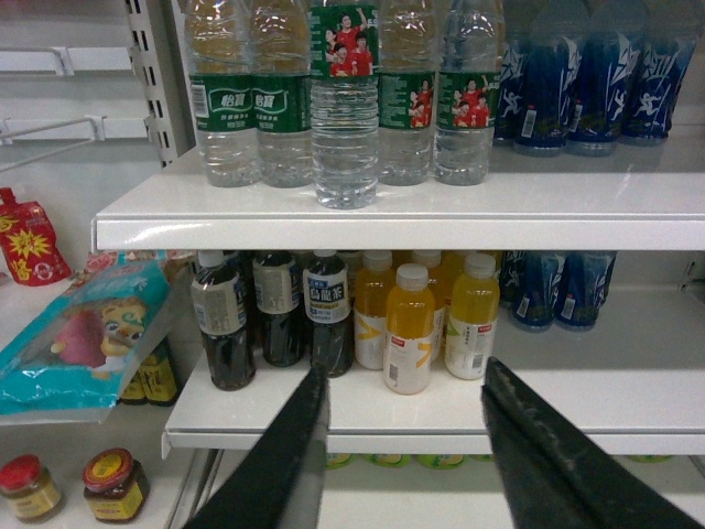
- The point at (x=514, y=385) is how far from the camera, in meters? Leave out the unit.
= 0.088
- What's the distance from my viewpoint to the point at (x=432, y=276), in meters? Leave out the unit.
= 0.601
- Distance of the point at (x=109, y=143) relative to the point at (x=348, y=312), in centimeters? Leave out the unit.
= 49.6
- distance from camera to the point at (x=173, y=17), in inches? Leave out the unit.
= 26.0
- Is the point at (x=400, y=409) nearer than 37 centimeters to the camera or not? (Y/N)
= N.
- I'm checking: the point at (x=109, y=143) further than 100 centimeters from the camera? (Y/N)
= N.
